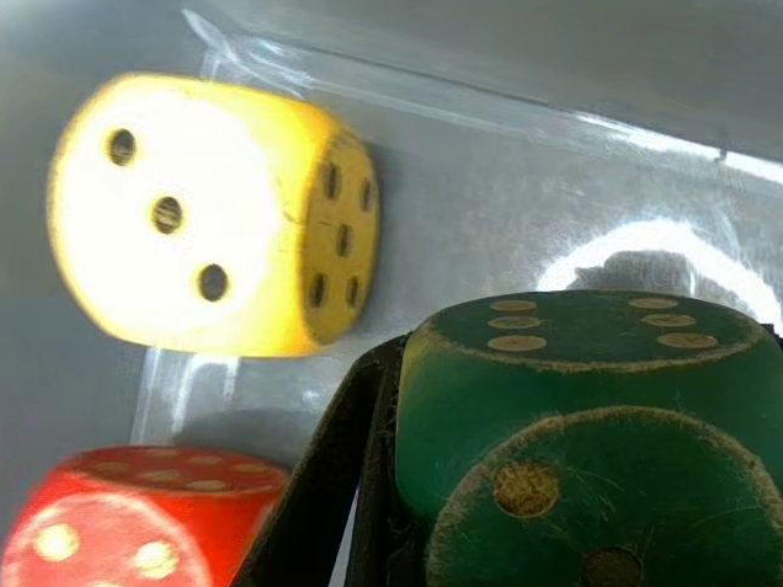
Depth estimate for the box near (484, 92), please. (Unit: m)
The box near (484, 92) sits about 0.184 meters away.
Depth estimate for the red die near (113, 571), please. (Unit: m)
The red die near (113, 571) sits about 0.161 meters away.
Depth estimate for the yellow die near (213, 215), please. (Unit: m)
The yellow die near (213, 215) sits about 0.146 meters away.
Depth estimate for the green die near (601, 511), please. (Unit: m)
The green die near (601, 511) sits about 0.076 meters away.
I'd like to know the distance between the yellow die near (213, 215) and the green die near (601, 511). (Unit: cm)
The distance is about 10.3 centimeters.
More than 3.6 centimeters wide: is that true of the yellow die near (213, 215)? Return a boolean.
True
